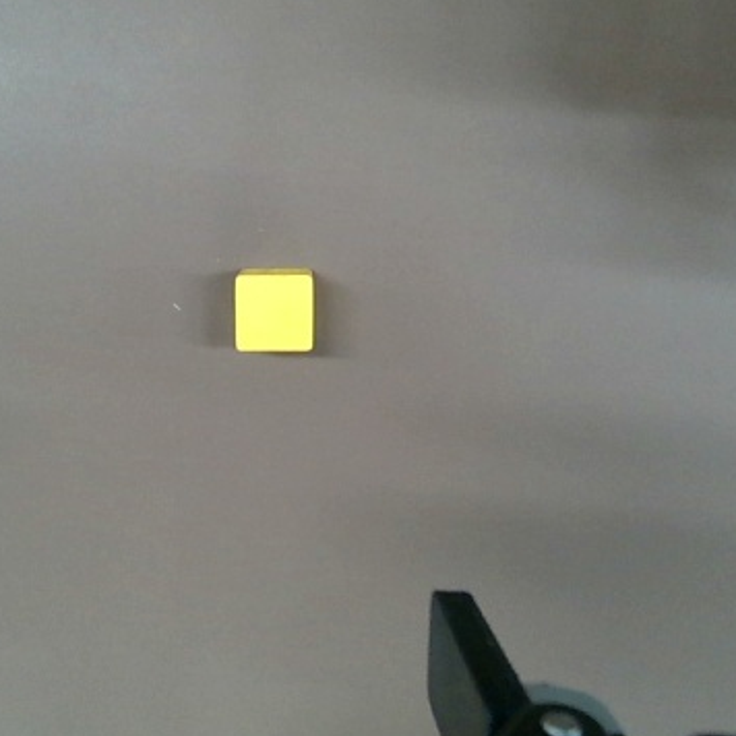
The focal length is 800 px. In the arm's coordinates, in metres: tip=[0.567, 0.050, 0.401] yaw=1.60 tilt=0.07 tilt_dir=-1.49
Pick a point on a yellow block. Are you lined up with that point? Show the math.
Yellow block: at (276, 296)
Going straight down, the gripper lands at: (271, 345)
Error right in the picture ~ 0.003 m
Error up in the picture ~ 0.032 m
Picture right, in the arm's axes = (cos(yaw), sin(yaw)) = (cos(1.60), sin(1.60)) = (-0.029, 1.000)
Picture up, in the arm's axes = (-sin(yaw), cos(yaw)) = (-1.000, -0.029)
Move = error right * picture right + error up * picture up = 0.003 * (-0.029, 1.000) + 0.032 * (-1.000, -0.029) = (-0.032, 0.002) m
Goal = tip + move = (0.567, 0.050) + (-0.032, 0.002) = (0.535, 0.052) m
Distance to move = sqrt((-0.032)**2 + 0.002**2) = 0.032 m
Lined up (within 0.02 m)? 0.032 >= 0.02, so no
